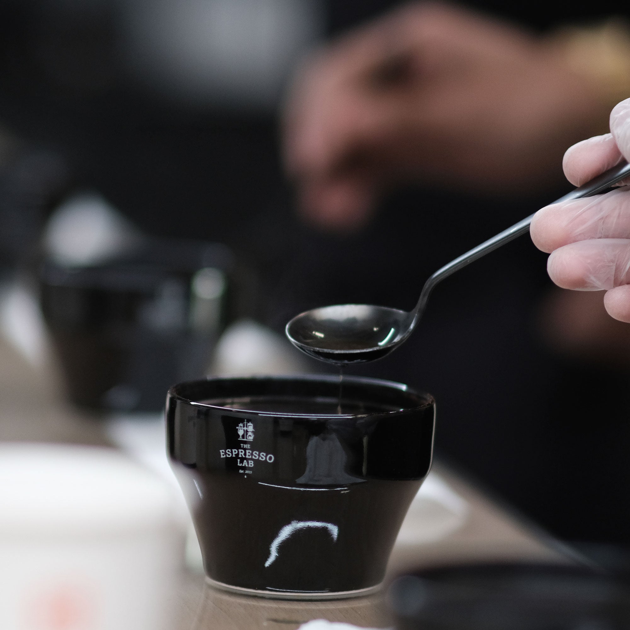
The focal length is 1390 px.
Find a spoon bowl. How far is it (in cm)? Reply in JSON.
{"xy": [348, 332], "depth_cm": 51.5}
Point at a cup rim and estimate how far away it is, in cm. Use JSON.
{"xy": [308, 378], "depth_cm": 52.4}
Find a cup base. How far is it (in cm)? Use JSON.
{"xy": [293, 593], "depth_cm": 48.1}
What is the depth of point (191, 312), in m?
0.749
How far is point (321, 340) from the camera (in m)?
0.514
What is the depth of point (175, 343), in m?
0.747
